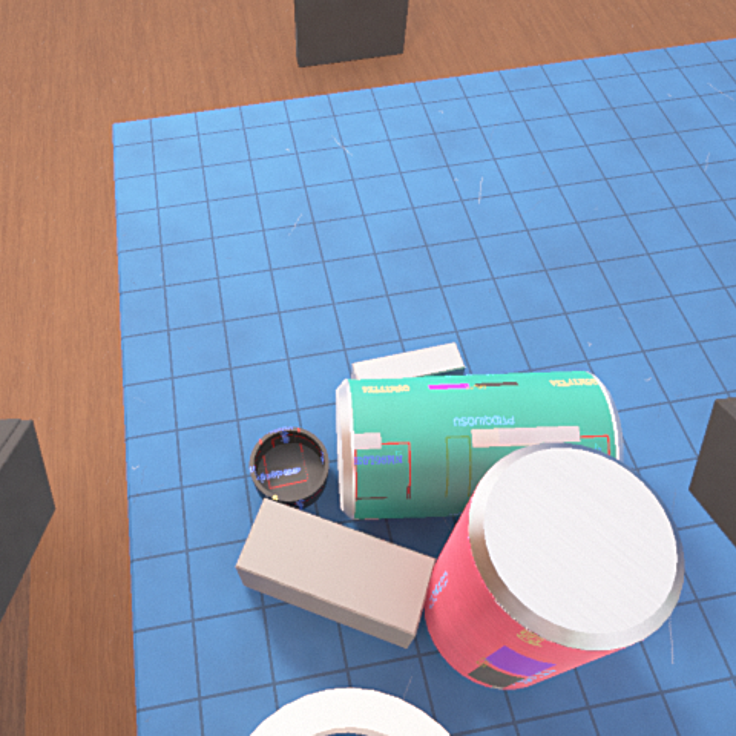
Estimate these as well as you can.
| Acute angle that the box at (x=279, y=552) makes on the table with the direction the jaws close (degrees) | 22 |
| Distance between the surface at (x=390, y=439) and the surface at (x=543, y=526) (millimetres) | 90 |
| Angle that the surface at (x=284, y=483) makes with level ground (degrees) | 0 |
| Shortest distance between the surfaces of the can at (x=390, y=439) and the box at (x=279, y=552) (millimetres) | 7 |
